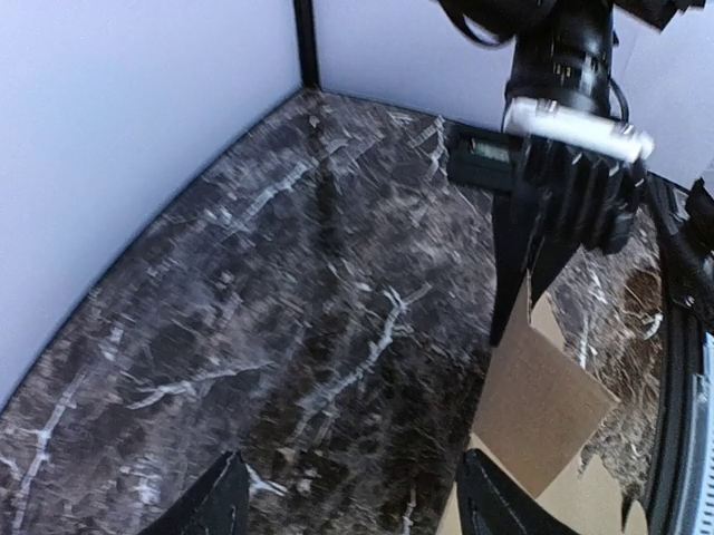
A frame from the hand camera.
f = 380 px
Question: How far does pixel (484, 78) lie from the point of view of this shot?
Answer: 604 mm

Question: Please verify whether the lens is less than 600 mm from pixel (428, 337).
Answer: yes

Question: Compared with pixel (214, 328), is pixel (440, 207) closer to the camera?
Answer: no

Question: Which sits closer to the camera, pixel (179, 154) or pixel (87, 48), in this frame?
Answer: pixel (87, 48)

